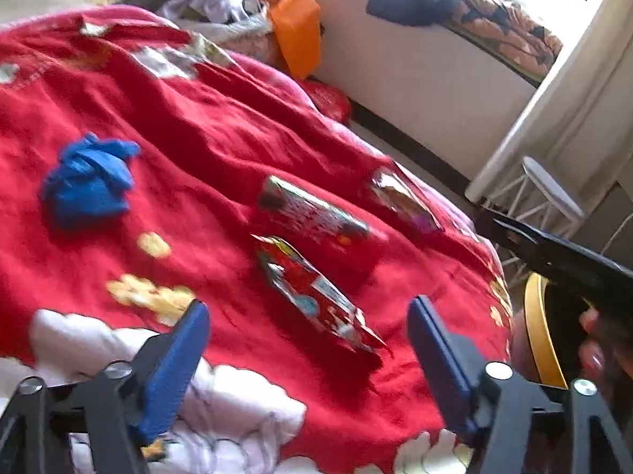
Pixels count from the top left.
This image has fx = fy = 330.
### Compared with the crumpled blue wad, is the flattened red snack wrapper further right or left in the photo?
Right.

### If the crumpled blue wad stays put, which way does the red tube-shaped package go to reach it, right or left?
Left.

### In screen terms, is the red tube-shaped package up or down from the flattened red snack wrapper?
Up.

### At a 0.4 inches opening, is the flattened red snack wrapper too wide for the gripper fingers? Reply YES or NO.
YES.

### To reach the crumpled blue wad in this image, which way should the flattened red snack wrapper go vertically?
Up.

